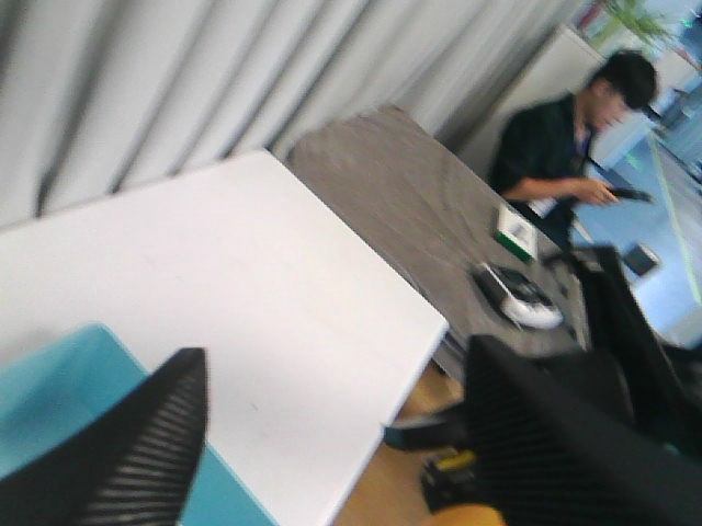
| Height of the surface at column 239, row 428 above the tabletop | 0 mm. |
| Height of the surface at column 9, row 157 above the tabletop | 131 mm. |
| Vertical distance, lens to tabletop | 535 mm. |
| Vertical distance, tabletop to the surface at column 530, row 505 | 480 mm. |
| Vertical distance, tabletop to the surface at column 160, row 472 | 452 mm. |
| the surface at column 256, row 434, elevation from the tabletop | 0 mm. |
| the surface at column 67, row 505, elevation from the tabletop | 463 mm. |
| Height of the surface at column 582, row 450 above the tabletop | 496 mm. |
